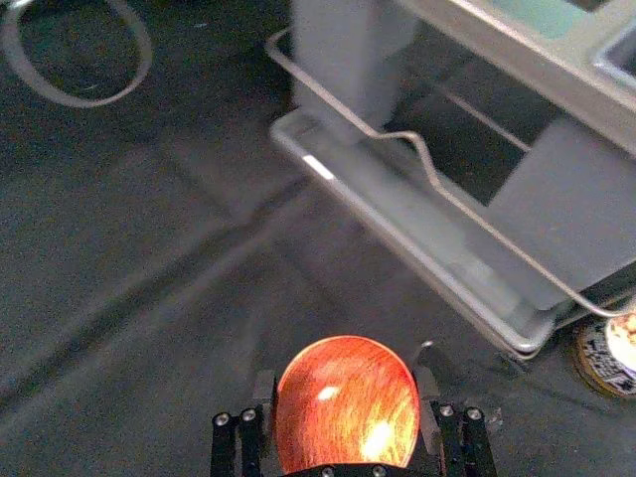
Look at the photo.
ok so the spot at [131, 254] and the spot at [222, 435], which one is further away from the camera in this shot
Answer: The farther one is the spot at [131, 254].
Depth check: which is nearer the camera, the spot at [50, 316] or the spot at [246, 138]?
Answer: The spot at [50, 316] is closer.
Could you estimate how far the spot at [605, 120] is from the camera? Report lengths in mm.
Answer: That's 123 mm.
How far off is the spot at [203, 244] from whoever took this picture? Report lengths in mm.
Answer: 273 mm from the camera.
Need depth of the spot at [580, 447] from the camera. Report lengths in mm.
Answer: It's roughly 217 mm from the lens.
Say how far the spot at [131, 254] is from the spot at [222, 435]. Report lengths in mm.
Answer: approx 182 mm
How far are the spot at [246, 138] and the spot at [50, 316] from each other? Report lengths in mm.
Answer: That's roughly 186 mm.
